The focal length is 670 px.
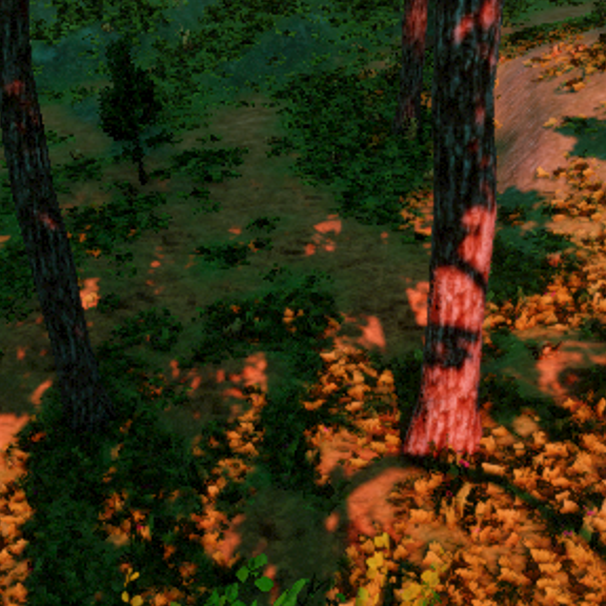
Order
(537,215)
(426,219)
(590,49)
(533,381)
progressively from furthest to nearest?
(590,49) > (426,219) > (537,215) > (533,381)

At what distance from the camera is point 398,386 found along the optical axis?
39.2ft

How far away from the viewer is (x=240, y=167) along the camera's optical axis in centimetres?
2111

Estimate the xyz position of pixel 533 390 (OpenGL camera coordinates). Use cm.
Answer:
(364, -146, -1079)

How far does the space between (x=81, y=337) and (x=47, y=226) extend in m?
1.78

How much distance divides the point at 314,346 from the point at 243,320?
5.22ft

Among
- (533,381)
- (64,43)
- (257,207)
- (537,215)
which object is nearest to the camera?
(533,381)

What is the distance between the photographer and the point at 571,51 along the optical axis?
20773mm

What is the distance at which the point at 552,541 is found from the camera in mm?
8263

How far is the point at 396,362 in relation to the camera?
12559mm

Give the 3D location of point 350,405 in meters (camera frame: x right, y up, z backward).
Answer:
(0.80, -1.82, -11.54)

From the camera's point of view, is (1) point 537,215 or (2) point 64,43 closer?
(1) point 537,215

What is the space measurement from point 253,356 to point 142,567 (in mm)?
5142

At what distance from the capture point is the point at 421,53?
20773 millimetres

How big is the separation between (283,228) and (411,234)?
3209 millimetres

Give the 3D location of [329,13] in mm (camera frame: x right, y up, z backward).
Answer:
(938, 10999, -29814)

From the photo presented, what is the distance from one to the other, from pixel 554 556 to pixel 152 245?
39.7 feet

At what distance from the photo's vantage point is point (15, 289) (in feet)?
49.2

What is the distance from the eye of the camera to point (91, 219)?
59.3 feet

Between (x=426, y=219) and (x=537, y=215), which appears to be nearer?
(x=537, y=215)

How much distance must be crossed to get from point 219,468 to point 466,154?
18.2 ft

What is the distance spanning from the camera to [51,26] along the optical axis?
28041 millimetres

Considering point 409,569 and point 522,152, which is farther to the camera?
point 522,152
